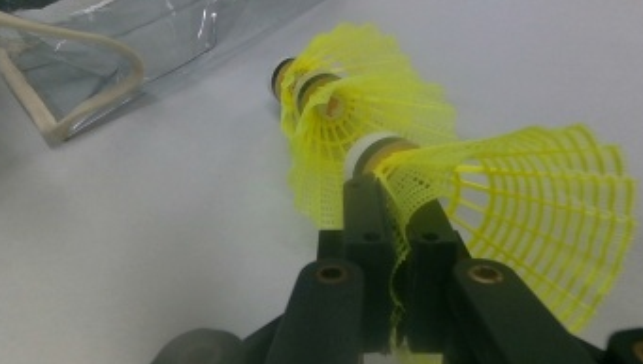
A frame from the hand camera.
Measured from the camera, the spot at (x=472, y=40) is 9 inches away.
Between the spot at (x=31, y=242) and the spot at (x=95, y=59), the object deeper in the scene is the spot at (x=95, y=59).
The spot at (x=208, y=165) is farther from the camera than the spot at (x=615, y=319) by 4 inches.
Looking at the spot at (x=391, y=259) and the spot at (x=510, y=191), what sits nearer the lens is the spot at (x=391, y=259).
The distance from the spot at (x=510, y=191) to the spot at (x=208, y=165) is 6 inches.
The spot at (x=615, y=319) and the spot at (x=391, y=259) sit about 3 inches from each other.
